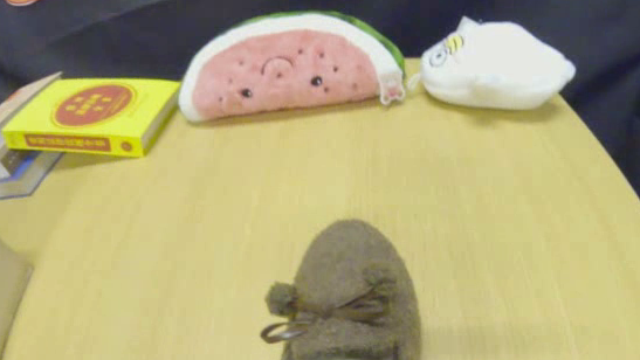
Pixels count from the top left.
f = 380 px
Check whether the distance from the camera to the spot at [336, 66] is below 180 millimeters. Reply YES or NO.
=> NO
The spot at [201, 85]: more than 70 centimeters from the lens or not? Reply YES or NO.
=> NO
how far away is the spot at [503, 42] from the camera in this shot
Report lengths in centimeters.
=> 39 centimeters
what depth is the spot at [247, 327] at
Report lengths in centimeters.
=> 25 centimeters
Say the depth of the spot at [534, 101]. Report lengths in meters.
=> 0.40 meters
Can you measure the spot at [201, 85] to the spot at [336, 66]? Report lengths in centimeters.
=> 18 centimeters
